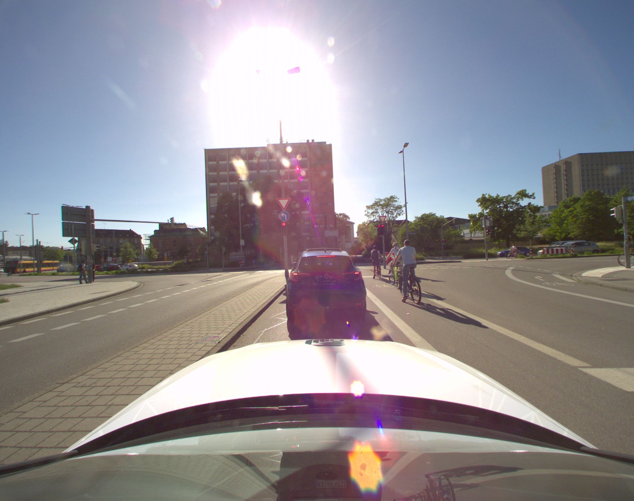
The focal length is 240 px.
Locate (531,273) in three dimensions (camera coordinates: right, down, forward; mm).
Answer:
(10852, 1239, 12259)

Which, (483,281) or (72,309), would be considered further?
(483,281)

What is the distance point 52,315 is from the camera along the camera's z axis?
23.1 feet

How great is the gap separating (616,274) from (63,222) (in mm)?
33674

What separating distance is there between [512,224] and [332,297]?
50.1 m

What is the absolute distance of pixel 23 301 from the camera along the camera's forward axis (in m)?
10.3

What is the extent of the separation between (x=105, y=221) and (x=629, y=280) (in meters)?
32.3

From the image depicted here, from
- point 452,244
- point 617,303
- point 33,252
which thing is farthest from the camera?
point 33,252

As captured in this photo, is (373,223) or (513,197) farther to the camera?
(373,223)

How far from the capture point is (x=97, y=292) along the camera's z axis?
11748 mm

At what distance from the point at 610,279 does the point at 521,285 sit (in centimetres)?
339

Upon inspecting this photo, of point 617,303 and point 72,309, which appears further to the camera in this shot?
point 72,309

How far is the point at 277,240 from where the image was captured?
51583 millimetres

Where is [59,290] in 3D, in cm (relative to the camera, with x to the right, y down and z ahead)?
(-1591, 247, 1439)

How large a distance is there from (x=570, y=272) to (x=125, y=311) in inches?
738

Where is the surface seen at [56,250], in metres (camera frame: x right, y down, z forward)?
(-62.36, 0.34, 55.93)

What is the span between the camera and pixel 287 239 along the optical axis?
173ft

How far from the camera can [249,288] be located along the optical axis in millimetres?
9565

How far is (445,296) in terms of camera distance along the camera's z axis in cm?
753

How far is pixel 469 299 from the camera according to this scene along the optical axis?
7.04 metres

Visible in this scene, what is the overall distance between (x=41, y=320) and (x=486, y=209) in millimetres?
58106

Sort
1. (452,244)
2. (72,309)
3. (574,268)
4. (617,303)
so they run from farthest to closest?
(452,244), (574,268), (72,309), (617,303)

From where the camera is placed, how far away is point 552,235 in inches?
2156
